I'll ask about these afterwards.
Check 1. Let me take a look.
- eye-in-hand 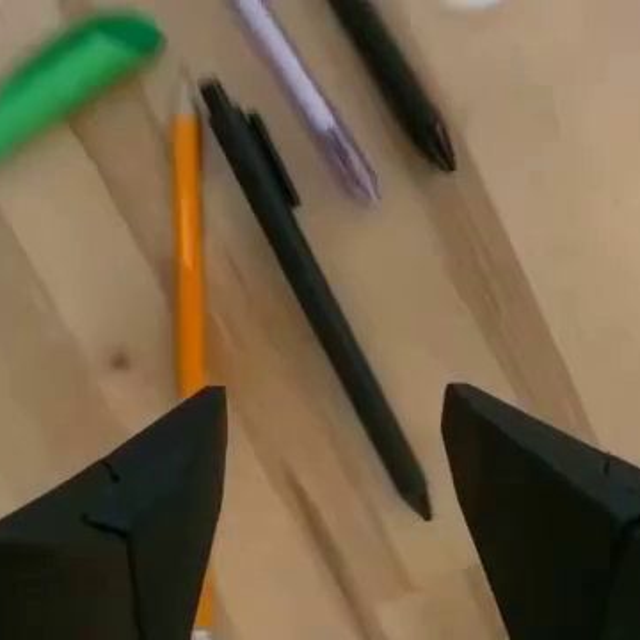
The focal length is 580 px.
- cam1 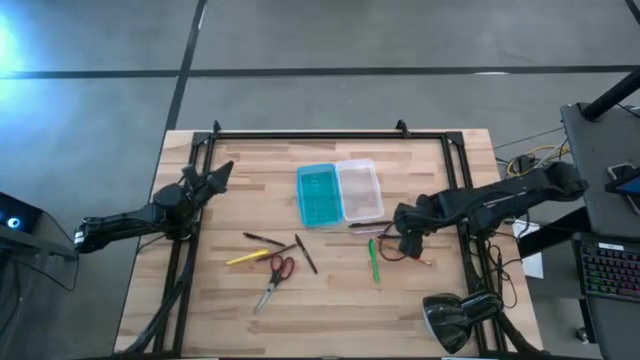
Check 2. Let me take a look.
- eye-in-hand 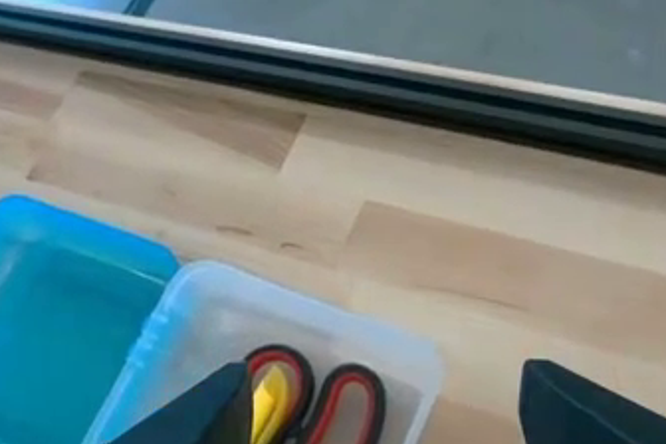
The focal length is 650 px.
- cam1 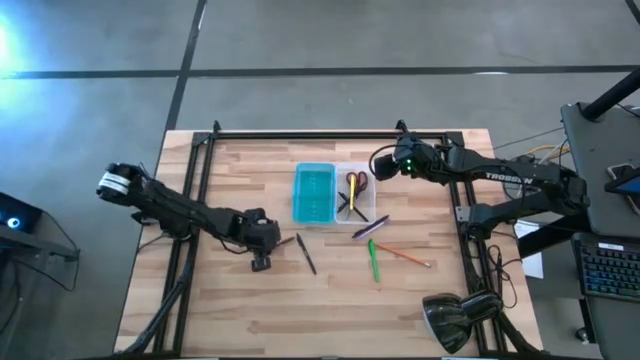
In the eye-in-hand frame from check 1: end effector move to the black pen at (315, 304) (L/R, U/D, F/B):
0.2 inches left, 0.0 inches up, 2.4 inches forward
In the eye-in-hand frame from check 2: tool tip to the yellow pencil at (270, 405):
7.1 inches
